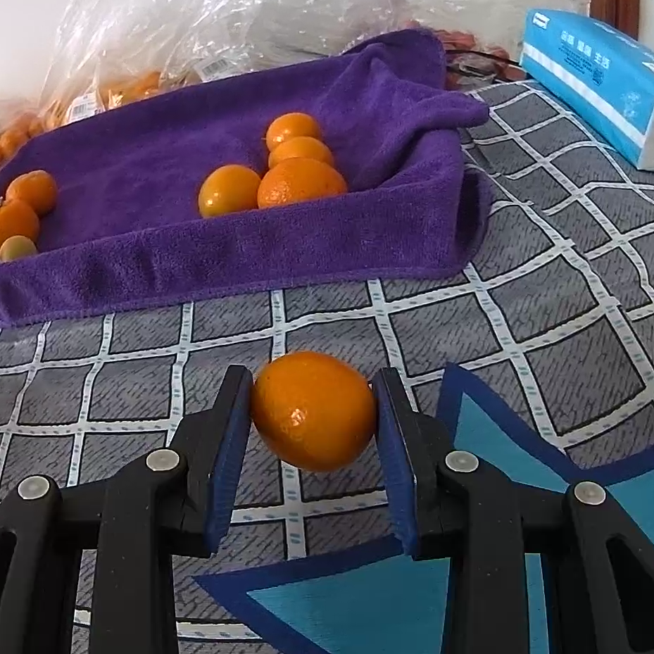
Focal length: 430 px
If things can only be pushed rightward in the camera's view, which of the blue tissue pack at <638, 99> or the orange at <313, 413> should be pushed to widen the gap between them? the blue tissue pack
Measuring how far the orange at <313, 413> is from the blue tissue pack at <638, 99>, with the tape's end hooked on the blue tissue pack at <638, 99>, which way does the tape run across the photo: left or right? left
